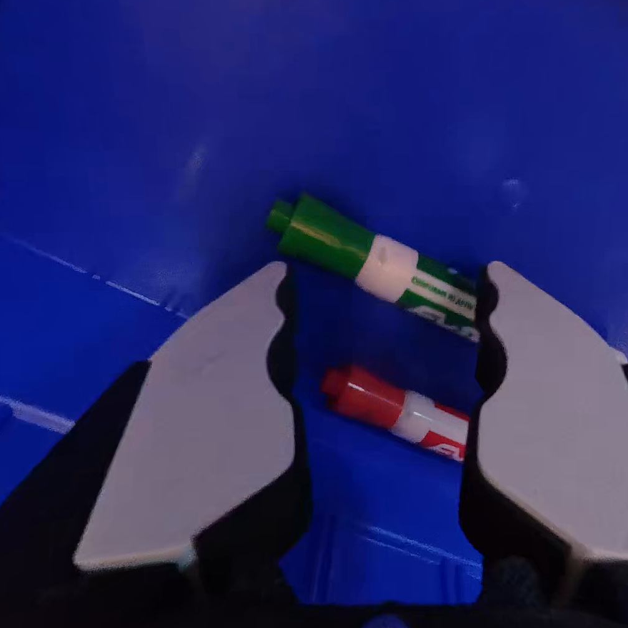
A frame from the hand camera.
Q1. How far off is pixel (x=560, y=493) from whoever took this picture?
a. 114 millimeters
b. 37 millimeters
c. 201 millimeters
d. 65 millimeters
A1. d

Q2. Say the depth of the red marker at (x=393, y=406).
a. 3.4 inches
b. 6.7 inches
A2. b

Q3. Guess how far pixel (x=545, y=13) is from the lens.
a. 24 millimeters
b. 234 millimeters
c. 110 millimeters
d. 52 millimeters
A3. c

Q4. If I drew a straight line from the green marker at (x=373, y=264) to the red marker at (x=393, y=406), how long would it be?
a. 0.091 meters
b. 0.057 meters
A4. b

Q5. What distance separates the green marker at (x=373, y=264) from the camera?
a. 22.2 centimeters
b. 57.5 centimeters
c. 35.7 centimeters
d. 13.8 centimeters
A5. d

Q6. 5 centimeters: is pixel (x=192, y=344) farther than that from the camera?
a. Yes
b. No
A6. a

